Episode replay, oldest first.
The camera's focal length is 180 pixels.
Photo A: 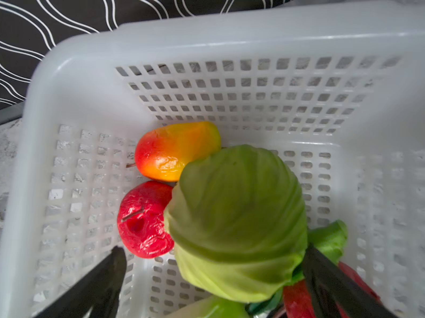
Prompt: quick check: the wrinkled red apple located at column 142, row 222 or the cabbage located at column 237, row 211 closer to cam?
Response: the cabbage

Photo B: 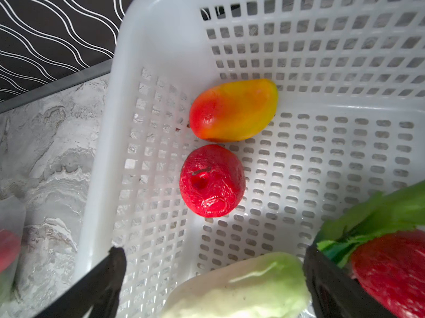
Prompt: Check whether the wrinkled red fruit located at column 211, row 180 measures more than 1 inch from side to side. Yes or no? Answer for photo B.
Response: yes

